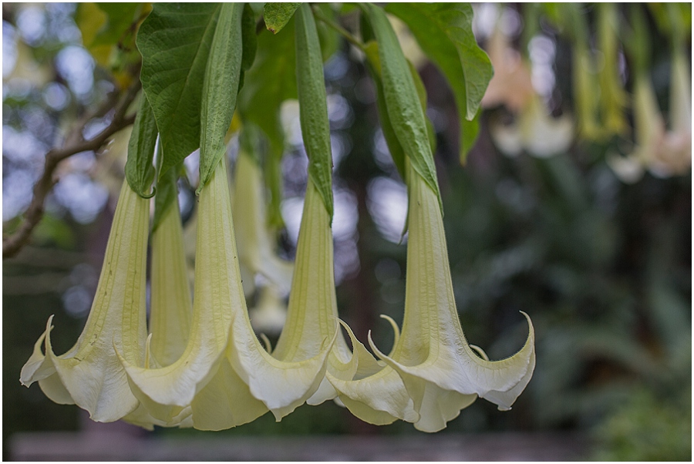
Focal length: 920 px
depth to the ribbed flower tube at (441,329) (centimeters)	69.1
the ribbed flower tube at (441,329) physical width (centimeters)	11.7
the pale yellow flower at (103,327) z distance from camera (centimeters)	68.2
